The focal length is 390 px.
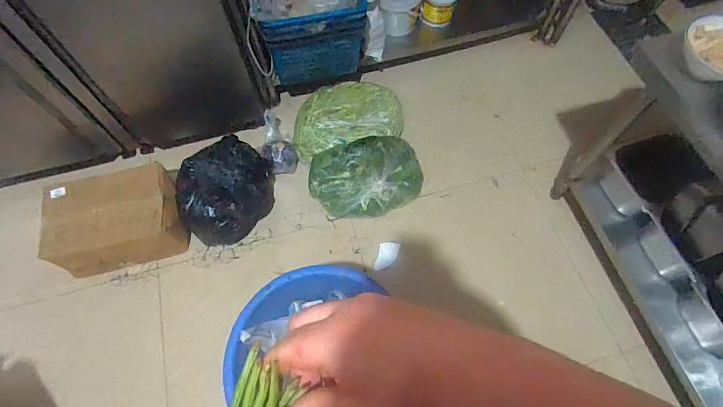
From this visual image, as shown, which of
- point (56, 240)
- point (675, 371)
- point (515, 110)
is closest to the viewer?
point (675, 371)

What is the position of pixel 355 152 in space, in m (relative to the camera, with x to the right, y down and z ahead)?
(-0.023, -0.189, 1.475)

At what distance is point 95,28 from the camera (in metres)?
1.334

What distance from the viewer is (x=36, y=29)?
1.193 meters

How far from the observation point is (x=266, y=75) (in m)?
1.681

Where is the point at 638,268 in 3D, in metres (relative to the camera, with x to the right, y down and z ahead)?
(0.954, 0.223, 1.353)

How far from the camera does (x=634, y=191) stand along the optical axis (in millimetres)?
1334

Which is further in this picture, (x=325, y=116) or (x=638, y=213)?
(x=325, y=116)

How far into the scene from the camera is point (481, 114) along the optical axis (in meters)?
1.855

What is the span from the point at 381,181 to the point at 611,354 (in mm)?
1047

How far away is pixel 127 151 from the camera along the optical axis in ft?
5.648

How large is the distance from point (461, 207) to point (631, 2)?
4.937ft

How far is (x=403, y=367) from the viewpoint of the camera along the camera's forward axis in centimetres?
21.8

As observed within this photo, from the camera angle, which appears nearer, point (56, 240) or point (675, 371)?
point (675, 371)

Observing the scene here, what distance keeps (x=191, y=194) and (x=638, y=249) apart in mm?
1591

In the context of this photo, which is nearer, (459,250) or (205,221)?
(205,221)

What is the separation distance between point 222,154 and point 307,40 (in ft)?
1.827

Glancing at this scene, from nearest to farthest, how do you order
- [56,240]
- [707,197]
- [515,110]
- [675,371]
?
1. [707,197]
2. [675,371]
3. [56,240]
4. [515,110]

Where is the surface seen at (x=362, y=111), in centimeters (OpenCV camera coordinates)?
(0.5, -38.5, 165.1)

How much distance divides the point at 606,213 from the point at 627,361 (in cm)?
52.3

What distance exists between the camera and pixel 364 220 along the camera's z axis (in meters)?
1.598

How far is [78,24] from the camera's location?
50.51 inches

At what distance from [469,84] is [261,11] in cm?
98.3
